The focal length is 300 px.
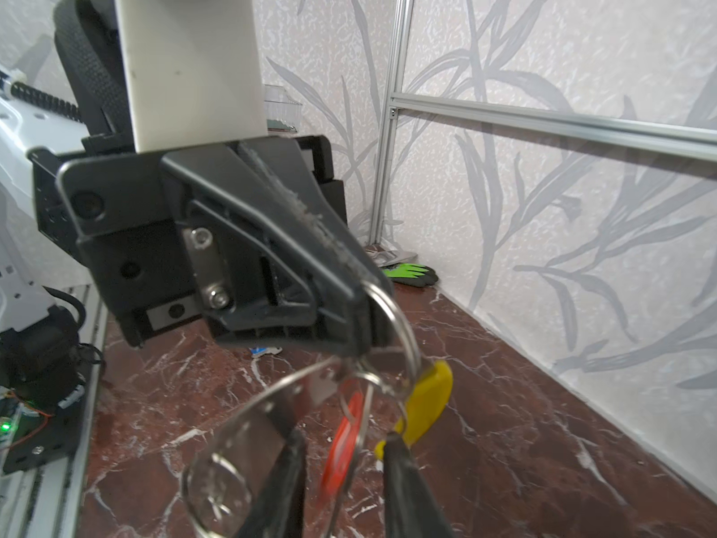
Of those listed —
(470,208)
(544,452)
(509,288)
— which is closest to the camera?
(544,452)

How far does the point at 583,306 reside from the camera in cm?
55.3

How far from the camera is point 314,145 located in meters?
0.14

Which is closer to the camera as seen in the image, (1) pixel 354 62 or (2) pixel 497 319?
(2) pixel 497 319

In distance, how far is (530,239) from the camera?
0.61 m

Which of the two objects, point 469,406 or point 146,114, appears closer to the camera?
point 146,114

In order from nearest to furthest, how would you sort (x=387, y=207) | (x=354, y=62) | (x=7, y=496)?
(x=7, y=496) < (x=354, y=62) < (x=387, y=207)

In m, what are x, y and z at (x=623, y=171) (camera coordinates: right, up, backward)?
(0.394, 0.136, -0.479)

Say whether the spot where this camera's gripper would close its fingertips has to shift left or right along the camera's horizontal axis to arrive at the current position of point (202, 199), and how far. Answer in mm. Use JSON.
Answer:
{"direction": "left", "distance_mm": 38}

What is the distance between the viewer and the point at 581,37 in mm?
494

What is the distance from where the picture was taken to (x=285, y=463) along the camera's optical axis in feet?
0.25

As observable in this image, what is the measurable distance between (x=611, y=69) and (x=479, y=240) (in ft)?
1.09

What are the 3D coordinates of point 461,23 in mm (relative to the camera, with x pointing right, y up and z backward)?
(212, 480, -650)

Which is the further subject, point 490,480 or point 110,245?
point 490,480

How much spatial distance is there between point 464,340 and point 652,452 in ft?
0.99

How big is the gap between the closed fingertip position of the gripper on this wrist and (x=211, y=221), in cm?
7.6

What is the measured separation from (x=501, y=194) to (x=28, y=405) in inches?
33.47

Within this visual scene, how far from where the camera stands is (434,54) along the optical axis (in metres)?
0.72

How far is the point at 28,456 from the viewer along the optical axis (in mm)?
348

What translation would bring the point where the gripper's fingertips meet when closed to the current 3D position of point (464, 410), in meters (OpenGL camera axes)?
(0.174, -0.161, -0.402)

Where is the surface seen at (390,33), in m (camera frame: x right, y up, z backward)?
(0.078, 0.557, -0.777)

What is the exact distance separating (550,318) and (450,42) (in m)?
0.58

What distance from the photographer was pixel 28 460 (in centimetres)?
34.4

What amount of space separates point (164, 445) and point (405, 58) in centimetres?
91.5

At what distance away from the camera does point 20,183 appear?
0.18 metres

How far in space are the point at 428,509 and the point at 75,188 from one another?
0.12 meters

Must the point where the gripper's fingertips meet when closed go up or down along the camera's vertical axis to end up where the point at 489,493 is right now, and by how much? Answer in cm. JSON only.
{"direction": "down", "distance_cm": 21.8}
